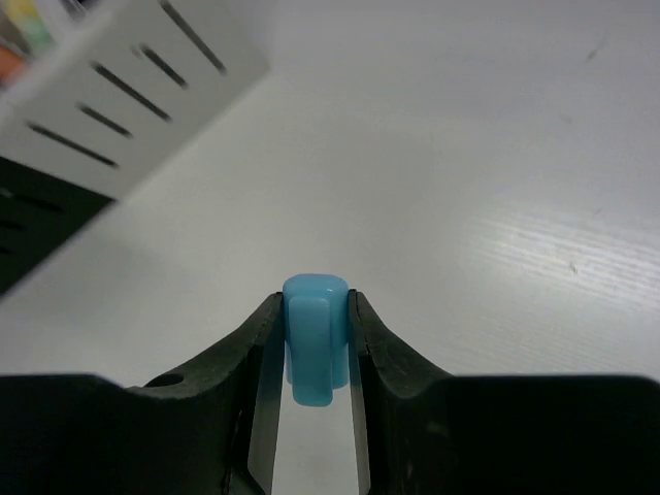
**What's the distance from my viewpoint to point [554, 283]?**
Roughly 277 mm.

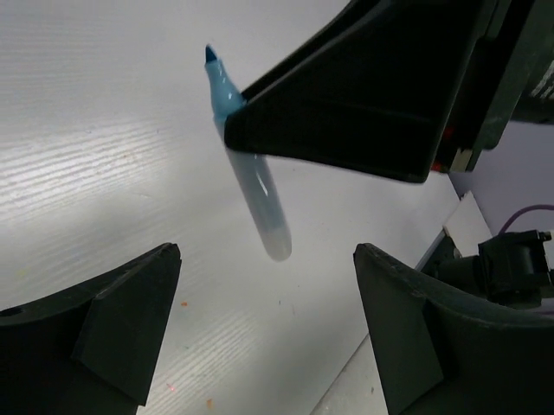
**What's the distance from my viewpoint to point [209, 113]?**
Roughly 310 mm.

